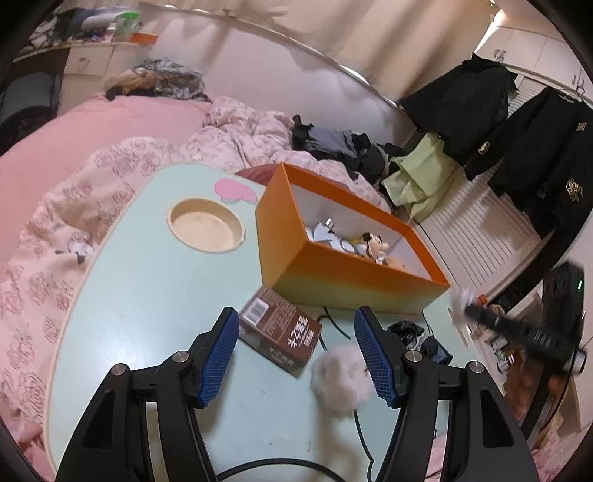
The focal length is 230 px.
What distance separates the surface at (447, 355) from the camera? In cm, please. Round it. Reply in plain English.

The surface at (447, 355) is at a depth of 16 cm.

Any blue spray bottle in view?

nope

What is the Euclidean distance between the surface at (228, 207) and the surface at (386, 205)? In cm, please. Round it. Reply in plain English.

The vector from the surface at (228, 207) to the surface at (386, 205) has a length of 111 cm.

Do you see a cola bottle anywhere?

nope

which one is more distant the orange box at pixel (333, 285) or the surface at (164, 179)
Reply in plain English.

Checking the orange box at pixel (333, 285) against the surface at (164, 179), the farther from the camera turns out to be the surface at (164, 179).

